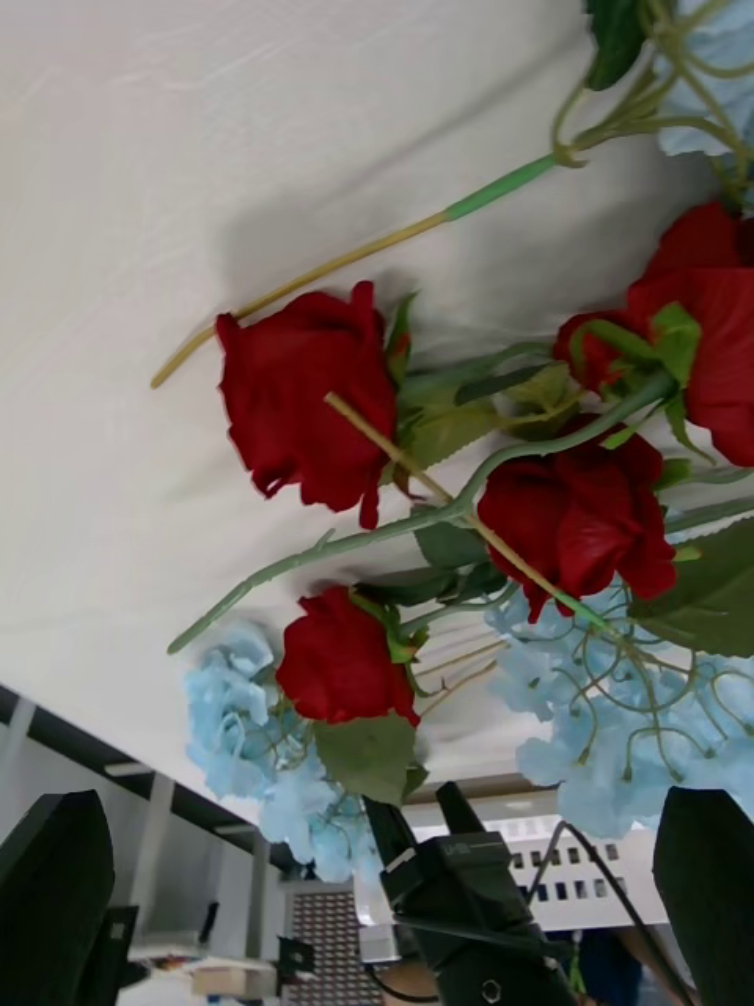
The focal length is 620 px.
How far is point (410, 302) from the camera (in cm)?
23.3
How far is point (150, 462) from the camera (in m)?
0.295
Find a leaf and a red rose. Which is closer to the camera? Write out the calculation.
Leaf: pixel (380, 756), depth ~ 46.0 cm
Red rose: pixel (274, 385), depth ~ 20.2 cm
Compare the depths: 20.2 < 46.0
Closer to the camera: red rose
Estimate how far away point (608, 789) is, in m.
0.300
